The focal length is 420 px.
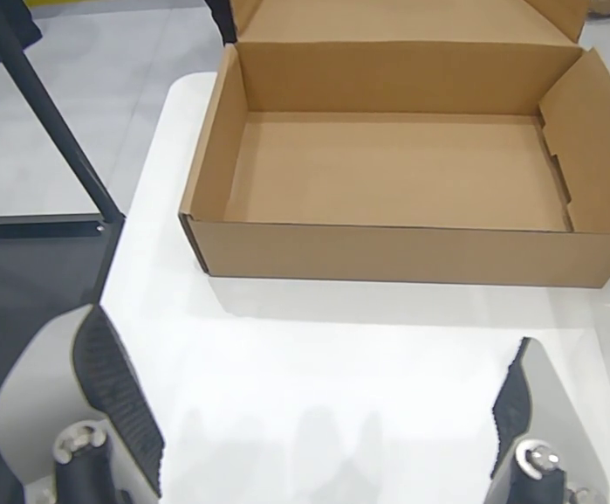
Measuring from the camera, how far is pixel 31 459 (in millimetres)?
74

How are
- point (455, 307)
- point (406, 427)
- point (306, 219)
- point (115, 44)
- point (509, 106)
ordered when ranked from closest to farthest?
1. point (406, 427)
2. point (455, 307)
3. point (306, 219)
4. point (509, 106)
5. point (115, 44)

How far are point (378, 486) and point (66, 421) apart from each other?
20.7 cm

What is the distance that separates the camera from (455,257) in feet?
0.94

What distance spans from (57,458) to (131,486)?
0.02 m

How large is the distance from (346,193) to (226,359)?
0.583 ft

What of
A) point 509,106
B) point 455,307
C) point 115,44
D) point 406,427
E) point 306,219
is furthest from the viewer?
point 115,44

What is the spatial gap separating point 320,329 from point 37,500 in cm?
23.0

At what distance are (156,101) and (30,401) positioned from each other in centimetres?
156.7

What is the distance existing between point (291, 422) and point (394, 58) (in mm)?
329

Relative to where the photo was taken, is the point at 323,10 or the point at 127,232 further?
the point at 323,10

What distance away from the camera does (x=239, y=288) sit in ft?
1.03

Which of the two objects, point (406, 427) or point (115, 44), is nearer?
point (406, 427)

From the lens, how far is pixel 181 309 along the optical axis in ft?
1.00

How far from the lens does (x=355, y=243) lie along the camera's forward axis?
28.0 cm

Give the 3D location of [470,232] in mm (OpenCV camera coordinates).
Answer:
(103, -12, 267)

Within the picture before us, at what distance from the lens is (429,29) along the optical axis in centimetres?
43.5

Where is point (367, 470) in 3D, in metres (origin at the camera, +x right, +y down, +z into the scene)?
(0.039, 0.131, 0.235)

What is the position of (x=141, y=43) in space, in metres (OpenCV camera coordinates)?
(-0.628, -0.797, 1.705)

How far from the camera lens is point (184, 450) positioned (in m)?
0.24

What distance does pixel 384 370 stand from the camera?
27.3 centimetres

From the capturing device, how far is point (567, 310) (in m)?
0.30

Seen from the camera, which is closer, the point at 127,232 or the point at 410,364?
the point at 410,364
